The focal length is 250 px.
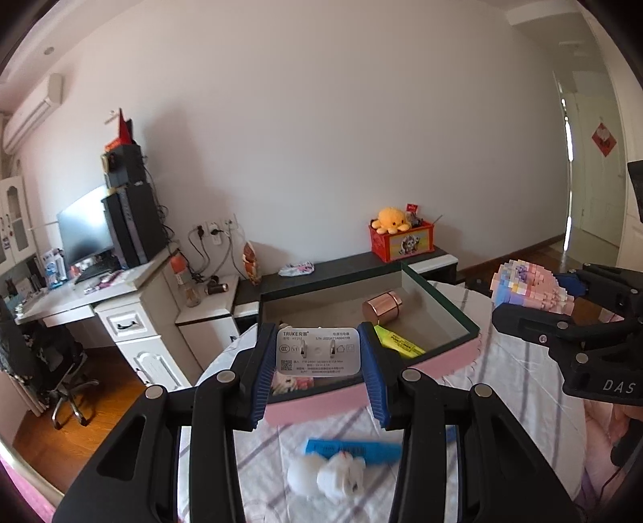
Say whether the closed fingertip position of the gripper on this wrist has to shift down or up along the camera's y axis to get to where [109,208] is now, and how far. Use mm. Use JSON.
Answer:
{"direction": "up", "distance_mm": 286}

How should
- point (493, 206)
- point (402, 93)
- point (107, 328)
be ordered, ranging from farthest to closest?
point (493, 206)
point (402, 93)
point (107, 328)

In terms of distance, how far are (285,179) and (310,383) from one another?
1147mm

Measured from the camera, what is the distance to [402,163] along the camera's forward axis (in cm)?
131.9

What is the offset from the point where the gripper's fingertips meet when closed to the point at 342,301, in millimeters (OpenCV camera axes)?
(51, 34, 335)

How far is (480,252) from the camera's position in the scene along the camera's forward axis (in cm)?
166.6

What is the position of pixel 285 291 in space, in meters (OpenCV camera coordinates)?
(-0.054, 0.048, 0.441)

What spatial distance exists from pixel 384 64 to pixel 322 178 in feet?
2.77

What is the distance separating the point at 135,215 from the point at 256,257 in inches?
27.87

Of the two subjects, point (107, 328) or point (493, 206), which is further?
point (493, 206)

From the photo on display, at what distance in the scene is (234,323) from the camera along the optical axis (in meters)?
1.07

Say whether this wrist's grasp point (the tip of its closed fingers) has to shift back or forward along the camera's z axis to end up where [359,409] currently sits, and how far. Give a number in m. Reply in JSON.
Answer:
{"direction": "forward", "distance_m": 0.124}

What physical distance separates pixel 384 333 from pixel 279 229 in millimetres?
1086

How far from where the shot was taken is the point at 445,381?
0.846 ft

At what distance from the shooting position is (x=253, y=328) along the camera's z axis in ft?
1.44

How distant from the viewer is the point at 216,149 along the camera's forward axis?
112.7 centimetres

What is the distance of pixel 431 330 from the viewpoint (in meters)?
0.35

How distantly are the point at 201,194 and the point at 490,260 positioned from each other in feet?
7.17

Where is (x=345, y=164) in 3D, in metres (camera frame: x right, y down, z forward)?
(0.166, -0.547, 1.275)

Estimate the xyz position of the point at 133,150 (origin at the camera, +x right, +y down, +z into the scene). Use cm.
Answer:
(-90.0, -56.3, 87.8)

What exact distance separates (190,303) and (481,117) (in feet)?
7.34

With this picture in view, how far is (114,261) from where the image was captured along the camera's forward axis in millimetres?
1038

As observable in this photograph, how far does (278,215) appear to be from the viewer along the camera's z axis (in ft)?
4.32

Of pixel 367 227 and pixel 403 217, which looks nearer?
pixel 403 217

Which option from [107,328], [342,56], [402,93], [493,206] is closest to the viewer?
[107,328]

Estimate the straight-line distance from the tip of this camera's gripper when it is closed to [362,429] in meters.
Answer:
0.18

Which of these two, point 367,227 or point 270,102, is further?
point 367,227
